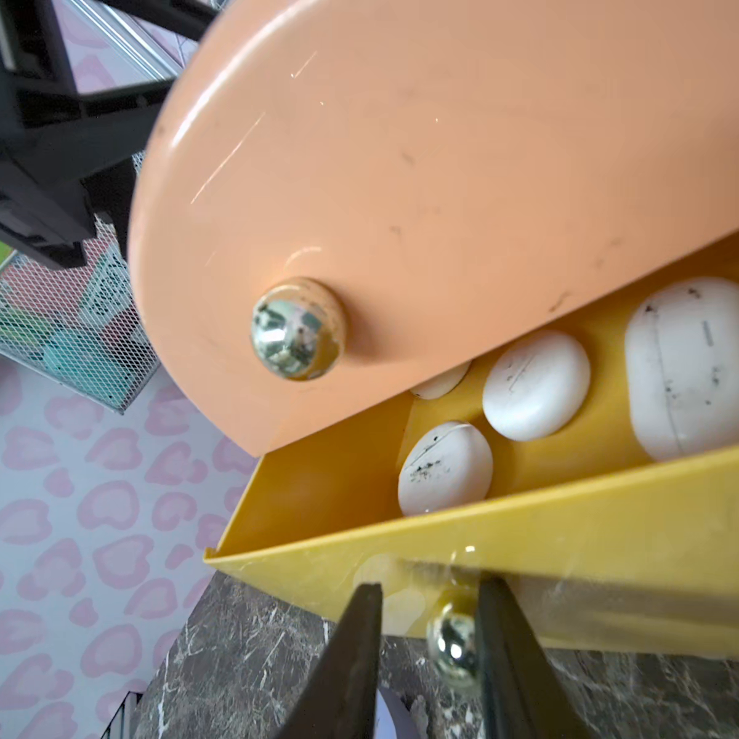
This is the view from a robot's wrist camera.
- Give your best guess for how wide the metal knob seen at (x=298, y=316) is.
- My estimate is 2.2 centimeters.
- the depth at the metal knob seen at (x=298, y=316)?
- Maybe 9.3 centimeters.
